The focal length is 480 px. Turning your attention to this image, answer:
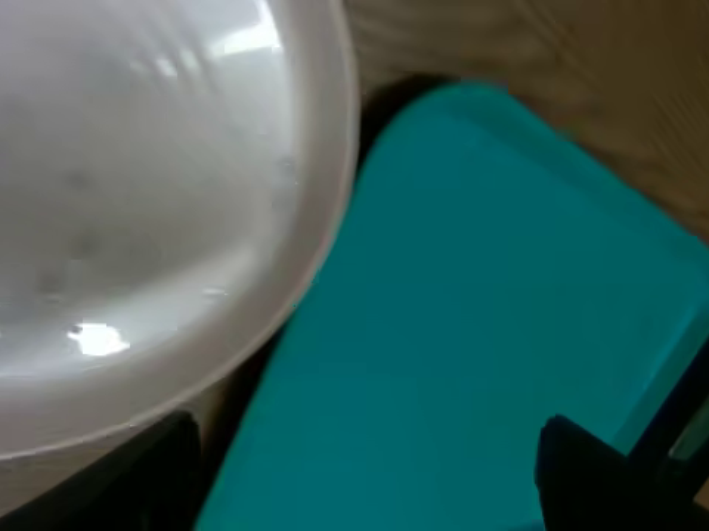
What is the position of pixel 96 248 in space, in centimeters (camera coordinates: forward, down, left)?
(16.0, -0.6, 8.5)

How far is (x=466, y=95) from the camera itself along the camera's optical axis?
0.191 m

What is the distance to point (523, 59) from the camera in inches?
8.36

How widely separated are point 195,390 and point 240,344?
2.2 centimetres

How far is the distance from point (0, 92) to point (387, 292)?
0.524 ft

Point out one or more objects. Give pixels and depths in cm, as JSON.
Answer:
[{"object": "tray", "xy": [486, 295], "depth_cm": 26.6}, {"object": "white plate", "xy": [87, 221], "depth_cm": 15.6}]

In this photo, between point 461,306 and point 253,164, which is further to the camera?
point 461,306

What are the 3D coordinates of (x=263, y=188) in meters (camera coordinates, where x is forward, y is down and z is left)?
(0.170, -0.027, 0.032)

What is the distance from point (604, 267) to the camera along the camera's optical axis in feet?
1.031

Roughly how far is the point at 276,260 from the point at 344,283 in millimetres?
47

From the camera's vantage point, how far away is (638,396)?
43.6cm

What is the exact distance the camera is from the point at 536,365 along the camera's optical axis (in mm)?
324

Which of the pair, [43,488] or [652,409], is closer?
[43,488]

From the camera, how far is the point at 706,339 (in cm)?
41.9

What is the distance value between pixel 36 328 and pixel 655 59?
0.314m

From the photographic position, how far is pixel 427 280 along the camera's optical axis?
0.239 m

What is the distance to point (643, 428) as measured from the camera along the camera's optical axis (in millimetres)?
439

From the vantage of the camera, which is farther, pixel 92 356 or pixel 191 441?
pixel 92 356
